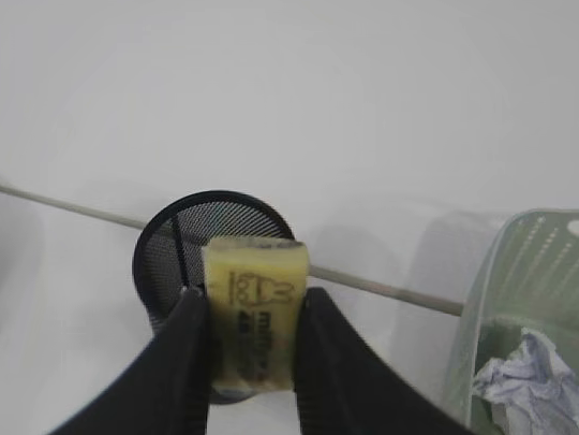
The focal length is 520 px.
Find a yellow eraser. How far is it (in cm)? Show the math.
Location: (254, 304)
Edges: (255, 236), (255, 394)
Size in the image = 394 - 236 = 158 px
True size ≈ 3.5 cm
Distance from the camera = focal length · true size / size in the image = 520 · 3.5 / 158 = 11.5 cm
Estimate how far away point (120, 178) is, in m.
0.43
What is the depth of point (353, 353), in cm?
8.7
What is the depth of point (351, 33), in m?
0.55
